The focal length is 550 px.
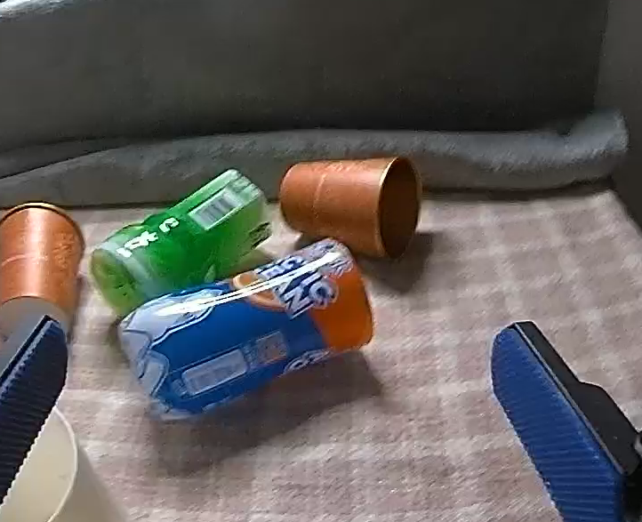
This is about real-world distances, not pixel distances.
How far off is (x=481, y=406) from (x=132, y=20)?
0.40 metres

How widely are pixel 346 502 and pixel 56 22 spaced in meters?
0.45

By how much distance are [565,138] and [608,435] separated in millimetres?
398

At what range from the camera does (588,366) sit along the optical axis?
0.28 meters

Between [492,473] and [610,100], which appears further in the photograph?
[610,100]

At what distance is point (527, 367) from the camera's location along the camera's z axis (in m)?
0.10

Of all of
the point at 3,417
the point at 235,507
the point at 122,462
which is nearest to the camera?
the point at 3,417

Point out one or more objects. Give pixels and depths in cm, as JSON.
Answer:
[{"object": "green can", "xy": [182, 251], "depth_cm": 32.9}, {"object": "grey blanket", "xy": [228, 36], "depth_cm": 42.3}]

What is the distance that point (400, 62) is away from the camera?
430mm

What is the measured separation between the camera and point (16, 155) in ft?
1.58

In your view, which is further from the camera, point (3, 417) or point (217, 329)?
point (217, 329)

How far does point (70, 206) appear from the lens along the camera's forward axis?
1.583 ft

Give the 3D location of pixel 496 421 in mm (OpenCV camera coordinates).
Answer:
(90, 84, 264)

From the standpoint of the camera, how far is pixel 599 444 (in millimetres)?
74

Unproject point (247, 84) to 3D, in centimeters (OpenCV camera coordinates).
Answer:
(-6.2, -15.0, 44.7)

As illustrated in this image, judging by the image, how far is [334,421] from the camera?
277 millimetres

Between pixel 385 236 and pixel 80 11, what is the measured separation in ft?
1.06

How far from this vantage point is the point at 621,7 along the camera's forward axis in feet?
1.27
